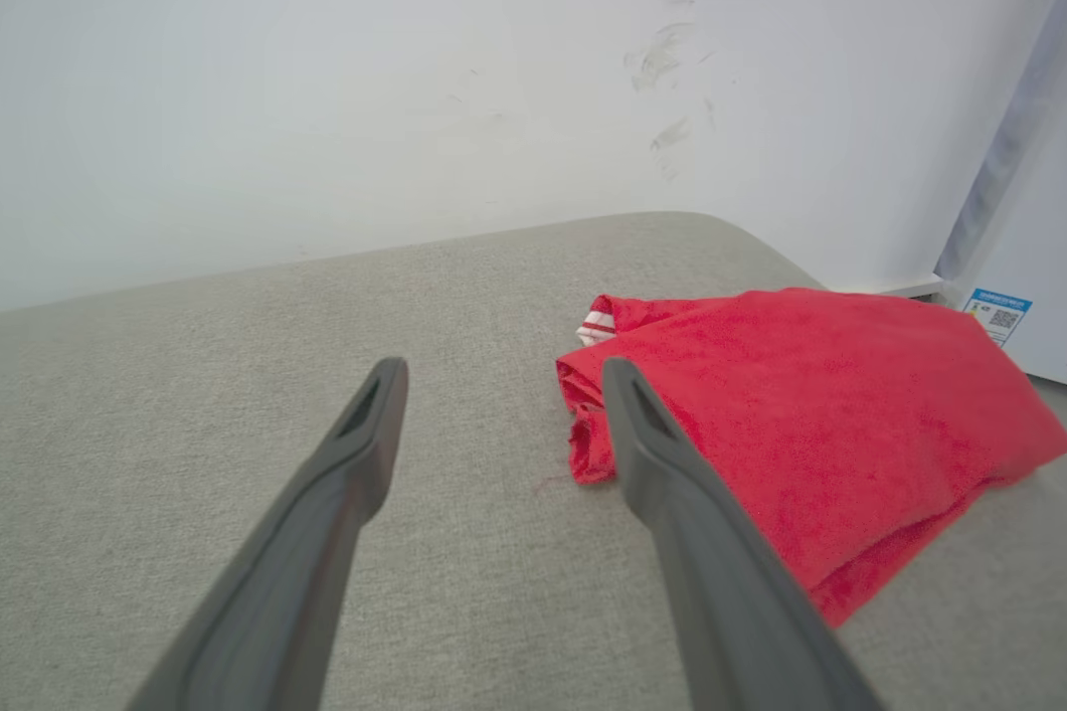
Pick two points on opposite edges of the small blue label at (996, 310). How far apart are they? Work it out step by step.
Real size ≈ 7.9 cm
Endpoints: (971, 293), (1017, 325)
Size in pixels = sqrt((1017 - 971)^2 + (325 - 293)^2) = 56 px
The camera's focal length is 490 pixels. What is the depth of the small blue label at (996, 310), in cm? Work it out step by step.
Distance = focal length * real size / size in pixels = 490 * 7.9 / 56 = 69.1 cm
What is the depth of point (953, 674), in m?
0.164
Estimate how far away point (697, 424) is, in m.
0.212
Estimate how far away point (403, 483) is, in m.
0.237
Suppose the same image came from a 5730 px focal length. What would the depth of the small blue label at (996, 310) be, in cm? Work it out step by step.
Distance = focal length * real size / size in pixels = 5730 * 7.9 / 56 = 808.3 cm
